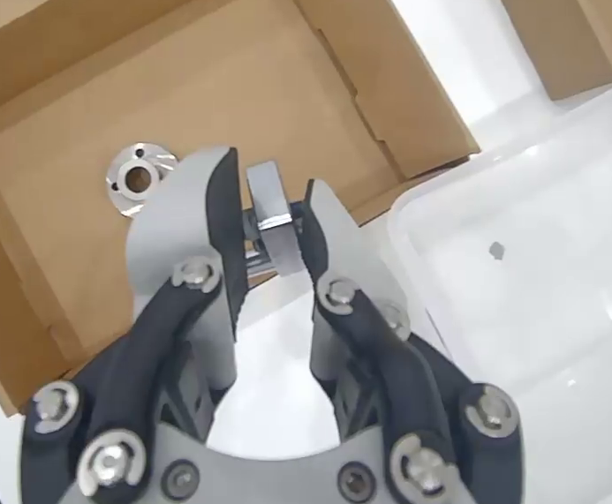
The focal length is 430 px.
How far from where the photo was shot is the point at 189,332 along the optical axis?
3.43 inches

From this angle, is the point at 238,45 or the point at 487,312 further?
the point at 487,312

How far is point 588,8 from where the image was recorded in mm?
261

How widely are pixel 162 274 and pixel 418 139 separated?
0.756 ft

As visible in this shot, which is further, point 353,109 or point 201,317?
point 353,109

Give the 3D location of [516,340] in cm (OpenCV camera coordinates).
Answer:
(15.5, 6.4, 34.6)

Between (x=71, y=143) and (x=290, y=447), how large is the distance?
0.898ft

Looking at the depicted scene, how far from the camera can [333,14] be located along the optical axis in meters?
0.278

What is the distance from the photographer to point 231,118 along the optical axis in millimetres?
300

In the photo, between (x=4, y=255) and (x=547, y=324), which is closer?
(x=4, y=255)

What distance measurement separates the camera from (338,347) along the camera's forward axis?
89 mm

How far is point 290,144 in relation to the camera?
0.308 meters

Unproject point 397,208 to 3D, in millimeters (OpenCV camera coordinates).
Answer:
(68, -33, 324)

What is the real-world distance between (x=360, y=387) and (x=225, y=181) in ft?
0.221

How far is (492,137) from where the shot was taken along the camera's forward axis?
1.083 feet

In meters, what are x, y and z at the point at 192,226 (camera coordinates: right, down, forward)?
(-0.028, -0.006, 0.102)

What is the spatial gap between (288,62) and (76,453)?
29.3cm

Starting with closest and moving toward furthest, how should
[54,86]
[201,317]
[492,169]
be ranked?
[201,317] < [54,86] < [492,169]

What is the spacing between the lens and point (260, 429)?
0.321 metres

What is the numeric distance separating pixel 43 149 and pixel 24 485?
283mm

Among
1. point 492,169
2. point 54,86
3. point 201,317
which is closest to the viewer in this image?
point 201,317

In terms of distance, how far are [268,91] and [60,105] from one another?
0.156 meters

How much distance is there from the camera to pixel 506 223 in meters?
0.338
